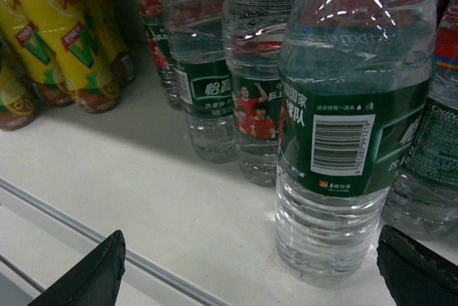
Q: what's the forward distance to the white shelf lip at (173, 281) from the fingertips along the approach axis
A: 3.5 in
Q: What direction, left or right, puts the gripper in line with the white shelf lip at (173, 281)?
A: left
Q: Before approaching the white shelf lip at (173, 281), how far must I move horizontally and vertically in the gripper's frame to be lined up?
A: left 1.9 in / down 5.1 in
